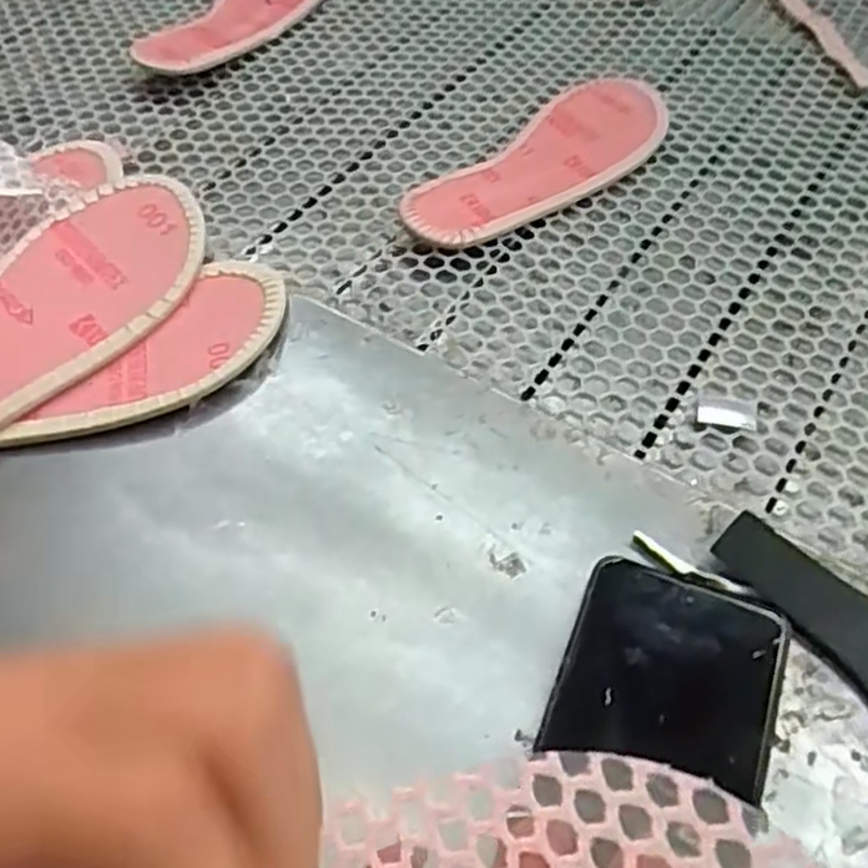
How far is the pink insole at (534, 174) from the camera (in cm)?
53.9
